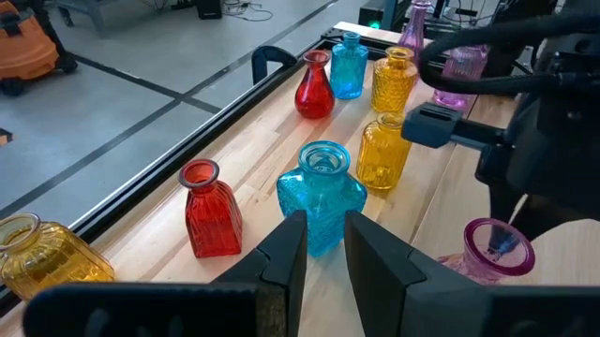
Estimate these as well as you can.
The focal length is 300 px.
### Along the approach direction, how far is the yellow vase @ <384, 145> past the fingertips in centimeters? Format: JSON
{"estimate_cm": 25.4}

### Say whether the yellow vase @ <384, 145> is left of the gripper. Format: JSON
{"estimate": false}

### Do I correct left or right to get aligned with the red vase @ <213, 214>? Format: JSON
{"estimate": "left"}

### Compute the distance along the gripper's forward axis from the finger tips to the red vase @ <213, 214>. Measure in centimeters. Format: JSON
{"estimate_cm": 16.9}

